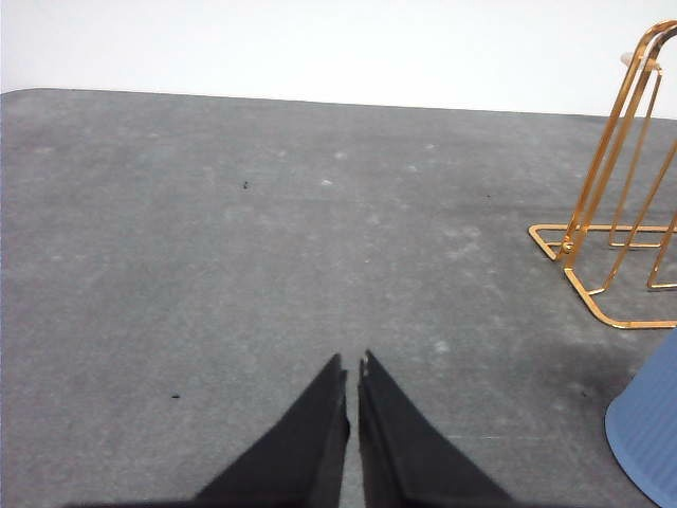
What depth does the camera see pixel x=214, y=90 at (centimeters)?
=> 67.9 cm
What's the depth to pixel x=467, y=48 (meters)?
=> 0.666 m
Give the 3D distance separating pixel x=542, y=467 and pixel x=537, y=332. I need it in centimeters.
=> 9.8 cm
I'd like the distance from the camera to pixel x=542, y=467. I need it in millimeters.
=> 229 mm
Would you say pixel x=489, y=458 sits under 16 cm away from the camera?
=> no
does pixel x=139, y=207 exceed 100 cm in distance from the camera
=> no
